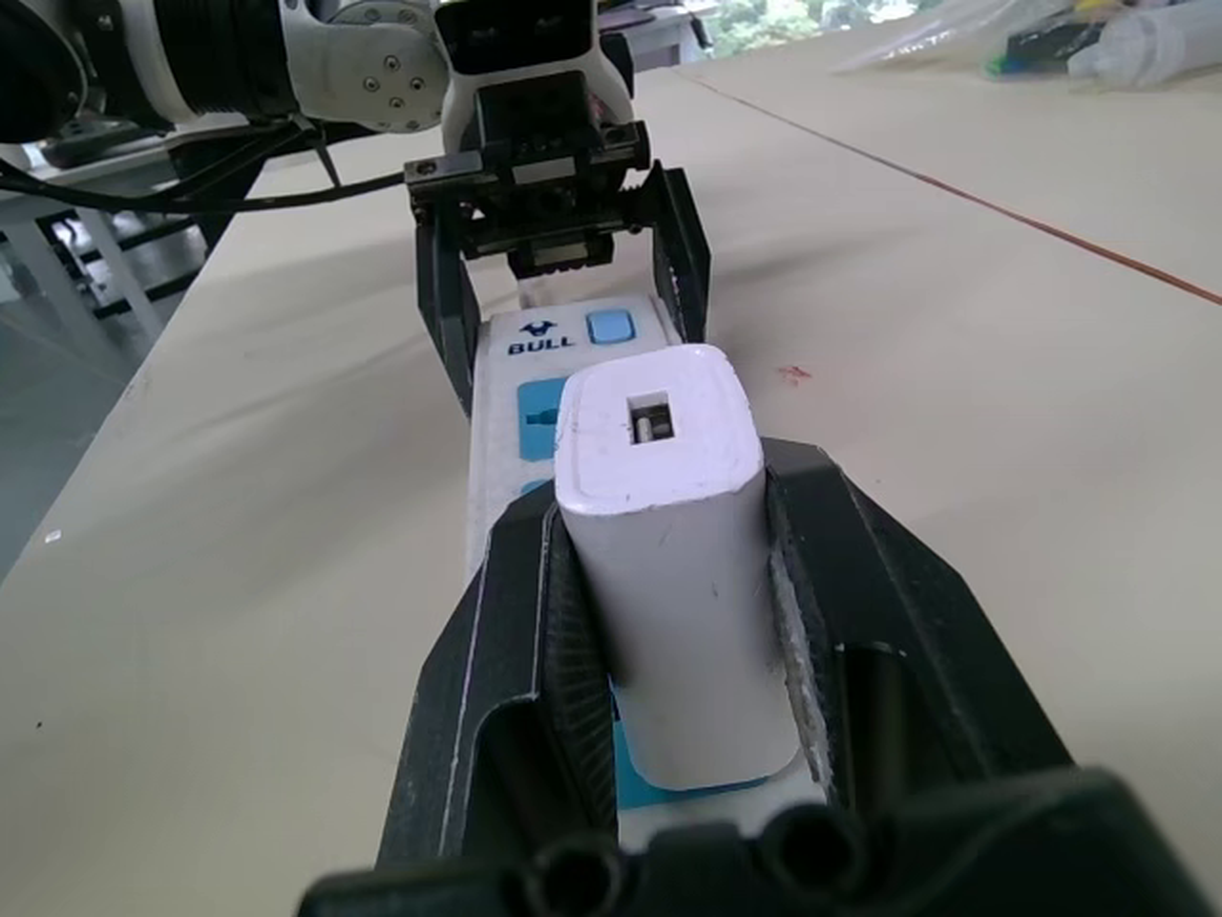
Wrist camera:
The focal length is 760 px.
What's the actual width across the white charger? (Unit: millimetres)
My estimate is 19mm.

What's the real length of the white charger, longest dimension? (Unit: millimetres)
Best guess, 57mm.

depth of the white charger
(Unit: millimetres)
76mm or so.

